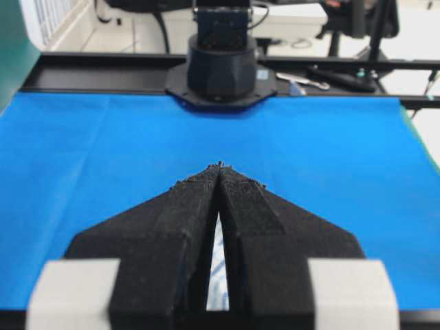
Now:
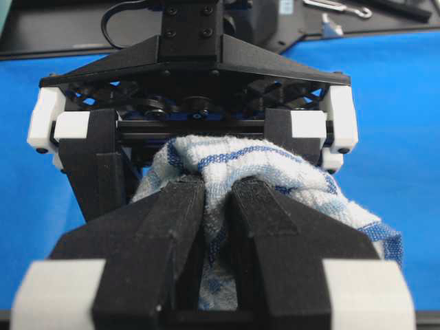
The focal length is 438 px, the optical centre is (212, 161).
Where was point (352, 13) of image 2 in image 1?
[313, 85]
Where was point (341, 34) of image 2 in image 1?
[304, 94]
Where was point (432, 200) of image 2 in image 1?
[371, 199]
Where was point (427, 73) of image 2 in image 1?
[370, 122]
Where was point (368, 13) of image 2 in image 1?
[326, 86]
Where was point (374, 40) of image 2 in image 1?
[329, 99]
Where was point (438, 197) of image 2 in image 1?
[375, 197]
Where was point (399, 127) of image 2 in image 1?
[347, 153]
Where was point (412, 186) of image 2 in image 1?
[356, 189]
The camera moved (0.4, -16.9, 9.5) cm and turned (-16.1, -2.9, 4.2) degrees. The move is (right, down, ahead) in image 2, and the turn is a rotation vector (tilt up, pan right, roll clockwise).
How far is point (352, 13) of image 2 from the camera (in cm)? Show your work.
Match in image 1: (313, 85)
Lens distortion: small
Without the rotation = (313, 85) rotated by (16.1, 2.9, -4.2) degrees = (337, -63)
Shift in y = -63 - 13 = -76 px
Pixels from centre = -63 - 161 = -224 px
Depth = (focal length × move down - pixels from centre × move ahead) / shift = (438 × (-16.9) - (-224) × 9.5) / (-76) = (-7402.2 - (-2128)) / (-76) = -5274.2 / (-76) = 69.4 cm
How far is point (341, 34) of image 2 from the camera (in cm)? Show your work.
Match in image 1: (304, 94)
Lens distortion: small
Without the rotation = (304, 94) rotated by (16.1, 2.9, -4.2) degrees = (327, -52)
Shift in y = -52 - 34 = -86 px
Pixels from centre = -52 - 161 = -213 px
Depth = (focal length × move down - pixels from centre × move ahead) / shift = (438 × (-16.9) - (-213) × 9.5) / (-86) = (-7402.2 - (-2023.5)) / (-86) = -5378.7 / (-86) = 62.5 cm
